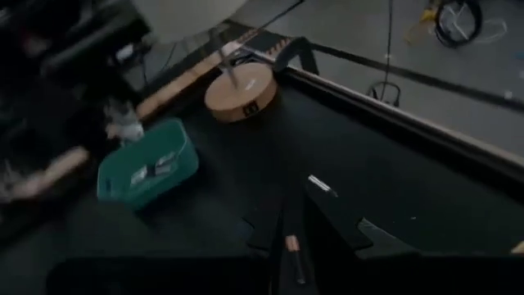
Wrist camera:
Q1. How far from the camera would you say the teal bin is? I need it in inches. Number only.
A1. 18.7

Q2. Measured side to side, is the teal bin larger than 3 inches? Yes or no?
A2. Yes.

